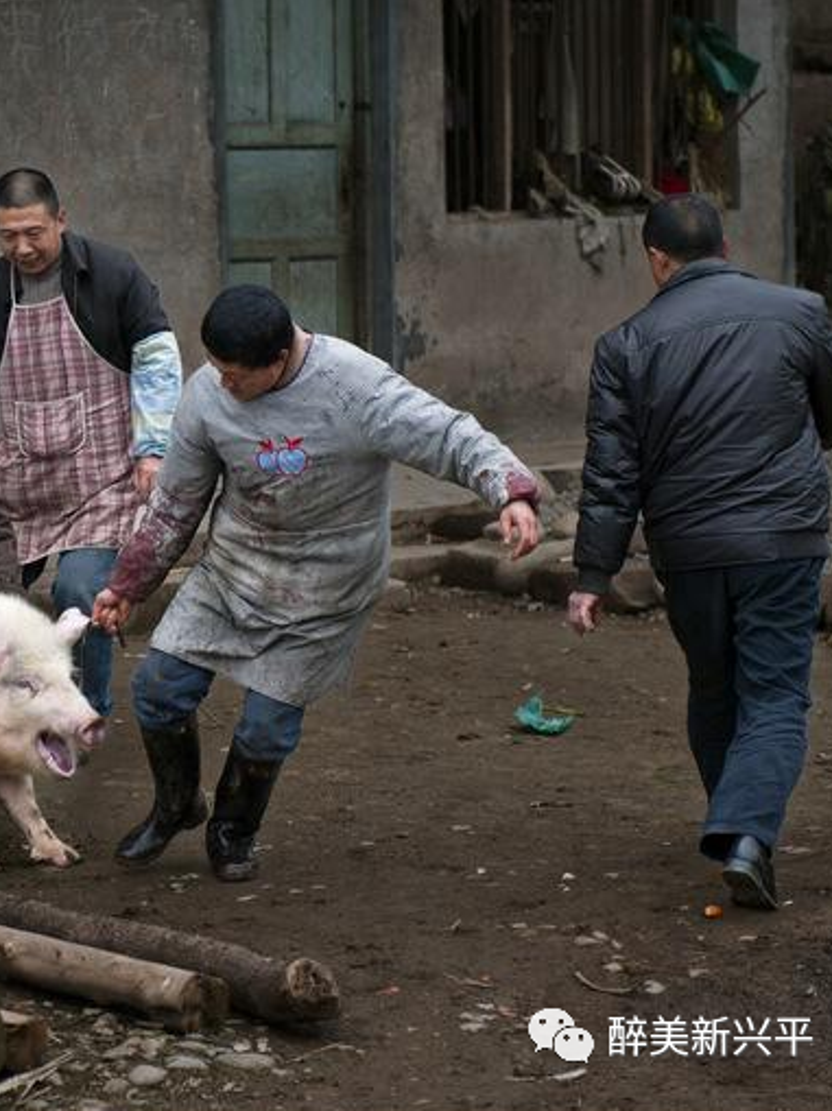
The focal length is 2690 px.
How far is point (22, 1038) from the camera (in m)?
5.285
